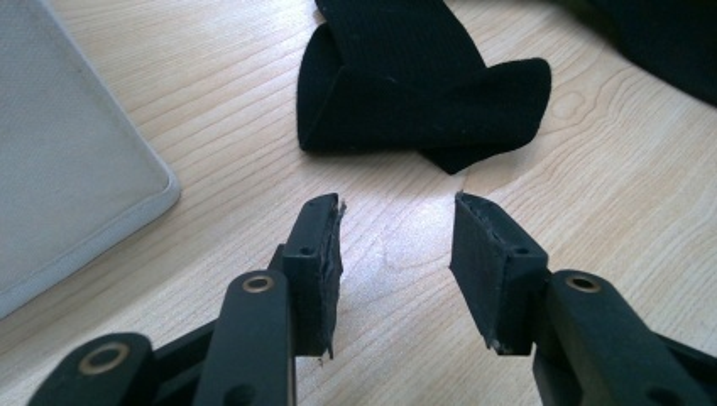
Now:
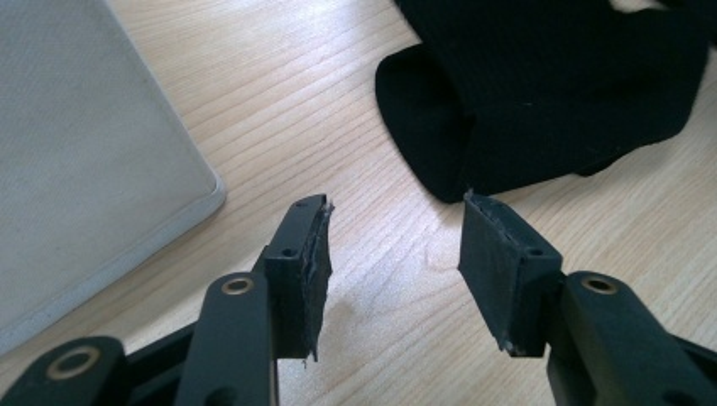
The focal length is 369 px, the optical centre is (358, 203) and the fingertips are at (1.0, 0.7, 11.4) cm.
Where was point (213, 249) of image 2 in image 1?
[165, 249]
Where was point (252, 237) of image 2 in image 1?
[207, 236]
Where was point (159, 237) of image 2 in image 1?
[106, 237]
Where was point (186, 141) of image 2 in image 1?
[133, 137]
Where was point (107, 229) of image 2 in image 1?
[43, 228]
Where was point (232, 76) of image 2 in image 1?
[191, 69]
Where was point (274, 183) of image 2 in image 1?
[232, 180]
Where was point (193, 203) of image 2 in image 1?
[143, 201]
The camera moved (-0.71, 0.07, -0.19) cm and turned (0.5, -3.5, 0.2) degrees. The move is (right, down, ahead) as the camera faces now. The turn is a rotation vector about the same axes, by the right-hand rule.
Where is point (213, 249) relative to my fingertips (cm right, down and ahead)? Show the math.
In image 1: (165, 249)
Lens distortion: small
Corrected for the turn = (165, 249) rotated by (-0.5, 3.5, -0.2) degrees = (193, 251)
Disparity in x = 193 - 213 = -20 px
Pixels from centre = 193 - 358 = -165 px
Depth = (focal length · move right - pixels from centre · move ahead) / disparity = (369 · (-0.71) - (-165) · (-0.19)) / (-20) = (-261.99 - 31.35) / (-20) = -293.34 / (-20) = 14.7 cm
Right of the camera = (x - centre x) · depth / focal length = (213 - 358) · 14.7 / 369 = -5.8 cm
Down from the camera = (y - centre y) · depth / focal length = (249 - 203) · 14.7 / 369 = 1.8 cm
From the fingertips = (right, down, depth) - fingertips = (-5.8, 1.8, 14.7) - (1.0, 0.7, 11.4) = (-6.8, 1.1, 3.3) cm
If I closed now, would that point be between the fingertips? no
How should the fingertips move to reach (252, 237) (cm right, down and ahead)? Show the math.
In image 1: (207, 236)
Lens distortion: small
Corrected for the turn = (207, 236) rotated by (-0.5, 3.5, -0.2) degrees = (233, 239)
Disparity in x = 233 - 252 = -19 px
Pixels from centre = 233 - 358 = -125 px
Depth = (focal length · move right - pixels from centre · move ahead) / disparity = (369 · (-0.71) - (-125) · (-0.19)) / (-19) = (-261.99 - 23.75) / (-19) = -285.74 / (-19) = 15.0 cm
Right of the camera = (x - centre x) · depth / focal length = (252 - 358) · 15.0 / 369 = -4.3 cm
Down from the camera = (y - centre y) · depth / focal length = (237 - 203) · 15.0 / 369 = 1.4 cm
From the fingertips = (right, down, depth) - fingertips = (-4.3, 1.4, 15.0) - (1.0, 0.7, 11.4) = (-5.3, 0.7, 3.6) cm
If I closed now, would that point be between the fingertips? no
